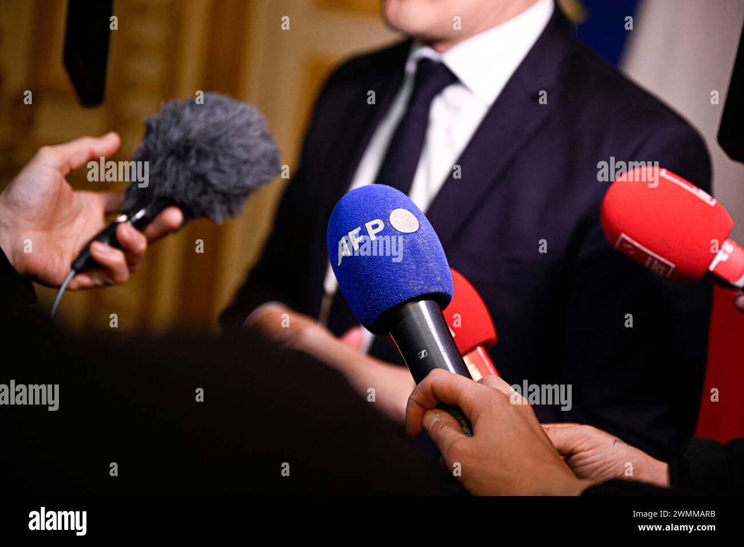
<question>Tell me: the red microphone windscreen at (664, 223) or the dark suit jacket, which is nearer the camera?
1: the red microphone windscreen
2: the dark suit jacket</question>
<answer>1: the red microphone windscreen</answer>
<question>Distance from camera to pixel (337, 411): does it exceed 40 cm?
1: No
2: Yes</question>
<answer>2: Yes</answer>
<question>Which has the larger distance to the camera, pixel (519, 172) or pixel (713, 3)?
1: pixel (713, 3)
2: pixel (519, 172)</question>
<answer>1: pixel (713, 3)</answer>
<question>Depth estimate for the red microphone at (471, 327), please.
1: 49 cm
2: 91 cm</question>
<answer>2: 91 cm</answer>
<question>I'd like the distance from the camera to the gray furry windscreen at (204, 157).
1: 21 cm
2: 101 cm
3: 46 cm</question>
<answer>2: 101 cm</answer>
